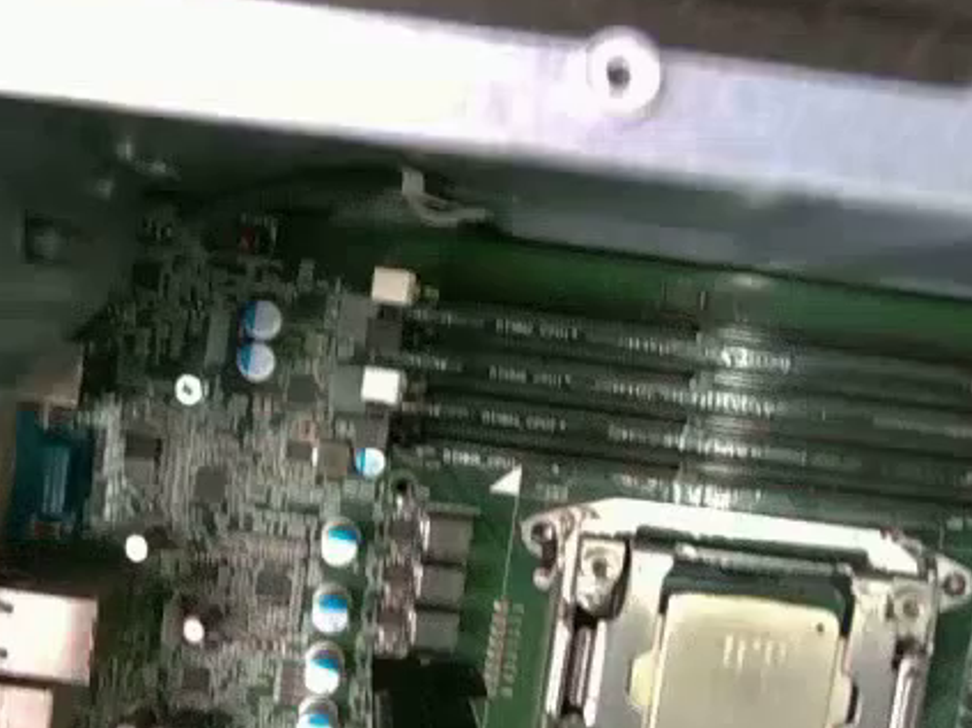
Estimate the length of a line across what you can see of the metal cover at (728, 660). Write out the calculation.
Actual size ≈ 8.5 cm
Edge pixels: (552, 632), (922, 691)
Size in pixels = sqrt((922 - 552)^2 + (691 - 632)^2) = 375 px
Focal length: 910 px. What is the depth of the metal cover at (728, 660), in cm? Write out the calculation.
Depth = focal length * actual size / size in pixels = 910 * 8.5 / 375 = 20.6 cm
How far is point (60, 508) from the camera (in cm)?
20.7
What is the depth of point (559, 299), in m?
0.20
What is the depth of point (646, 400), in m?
0.20
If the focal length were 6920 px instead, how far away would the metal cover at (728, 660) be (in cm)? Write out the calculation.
Depth = focal length * actual size / size in pixels = 6920 * 8.5 / 375 = 156.9 cm
